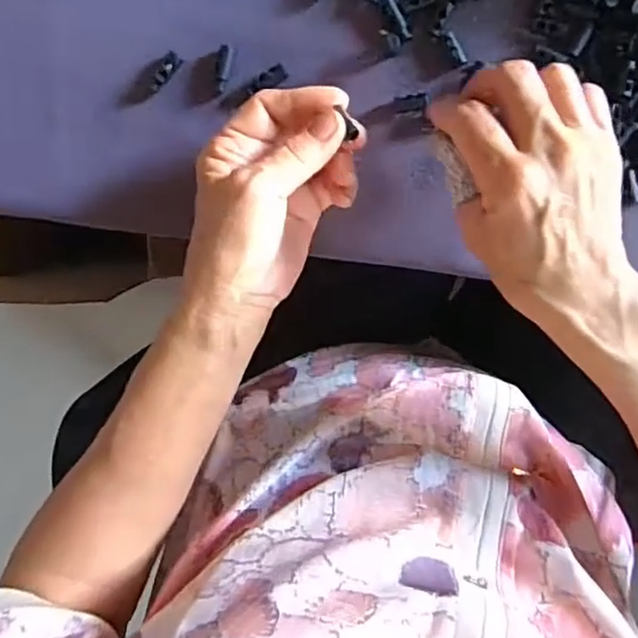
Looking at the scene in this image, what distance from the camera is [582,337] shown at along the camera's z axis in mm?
278

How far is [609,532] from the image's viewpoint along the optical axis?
0.40 metres

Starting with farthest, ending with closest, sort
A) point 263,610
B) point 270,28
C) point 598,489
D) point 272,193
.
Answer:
point 598,489, point 270,28, point 272,193, point 263,610

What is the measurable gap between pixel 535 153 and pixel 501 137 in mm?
16

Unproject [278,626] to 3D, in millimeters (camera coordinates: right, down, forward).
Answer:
(-15, 116, 245)

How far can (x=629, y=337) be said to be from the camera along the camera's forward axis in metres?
0.28

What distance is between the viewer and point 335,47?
336 millimetres

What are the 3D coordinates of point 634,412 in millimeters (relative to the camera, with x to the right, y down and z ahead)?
(149, 44, 290)

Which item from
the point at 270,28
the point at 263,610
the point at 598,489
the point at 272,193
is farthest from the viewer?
the point at 598,489

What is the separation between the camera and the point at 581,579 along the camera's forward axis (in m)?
0.29

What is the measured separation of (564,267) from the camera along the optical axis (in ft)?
0.87

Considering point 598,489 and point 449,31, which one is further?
point 598,489

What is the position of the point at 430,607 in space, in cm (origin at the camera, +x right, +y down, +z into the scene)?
(4.7, 12.0, 26.4)

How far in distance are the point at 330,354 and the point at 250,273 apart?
0.517ft

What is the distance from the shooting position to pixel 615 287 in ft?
0.89

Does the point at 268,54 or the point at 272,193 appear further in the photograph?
the point at 268,54

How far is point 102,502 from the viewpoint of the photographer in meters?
0.34

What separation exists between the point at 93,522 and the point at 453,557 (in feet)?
0.60

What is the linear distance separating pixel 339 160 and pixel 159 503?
0.678 feet

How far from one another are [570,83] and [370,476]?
21.5cm

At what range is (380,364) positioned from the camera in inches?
16.46

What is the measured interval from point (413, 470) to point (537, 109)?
0.619 ft

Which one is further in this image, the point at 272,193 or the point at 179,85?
the point at 179,85
